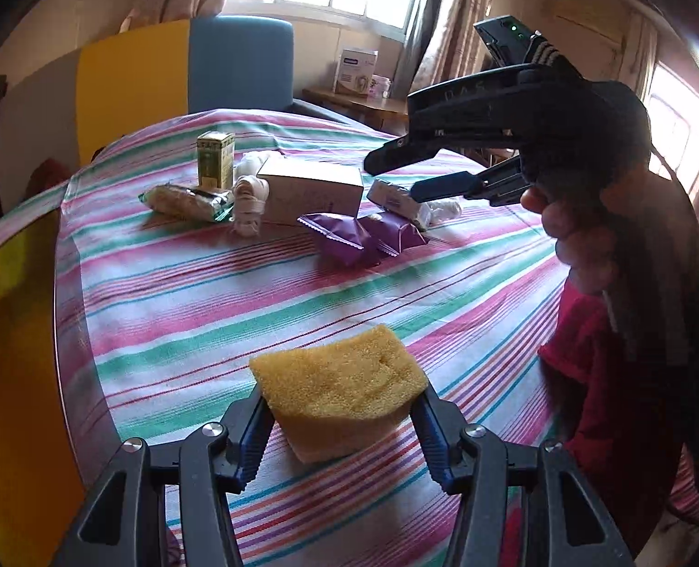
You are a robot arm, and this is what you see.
[request] what depth is the tablecloth at 188,292 at
I need it in inches. Roughly is fine. Answer in JSON.
[reply] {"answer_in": 7}
[request] What's the range from the camera to the carton at 312,193? I need it in inches. Roughly is fine. Answer in JSON.
[reply] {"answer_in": 10}
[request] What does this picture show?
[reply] A black two-jawed gripper is around a yellowish, sponge-like block above a striped tablecloth, with a second hand-held device at the right.
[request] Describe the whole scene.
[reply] A table covered with a striped cloth holds several small boxes and packets, while black gripper jaws in the foreground surround a yellowish block. On the right, a hand holds another black device. Behind the table are chair backs, curtains, bright windows and a wooden table with a box on it.
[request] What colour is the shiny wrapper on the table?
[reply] The shiny wrapper is purple.
[request] What's the camera's distance to the sponge at 340,384? I need it in inches. Roughly is fine. Answer in JSON.
[reply] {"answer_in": 4}
[request] Distance of the small box at 216,165 from the lens? I need it in inches. Roughly is fine. Answer in JSON.
[reply] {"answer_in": 10}
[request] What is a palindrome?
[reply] A palindrome is a word or phrase that reads the same forwards and backwards.
